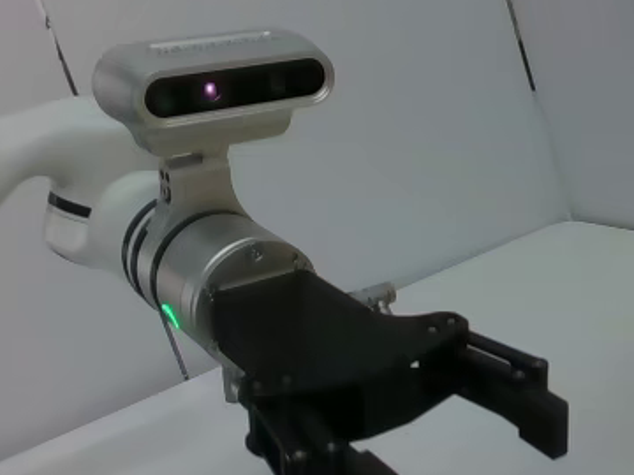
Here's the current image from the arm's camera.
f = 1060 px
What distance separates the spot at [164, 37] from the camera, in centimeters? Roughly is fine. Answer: 93
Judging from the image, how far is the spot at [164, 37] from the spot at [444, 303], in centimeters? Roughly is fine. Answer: 33
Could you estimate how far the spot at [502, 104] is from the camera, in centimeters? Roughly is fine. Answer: 102
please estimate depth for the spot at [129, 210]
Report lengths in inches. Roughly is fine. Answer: 21
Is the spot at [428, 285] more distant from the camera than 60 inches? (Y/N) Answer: N
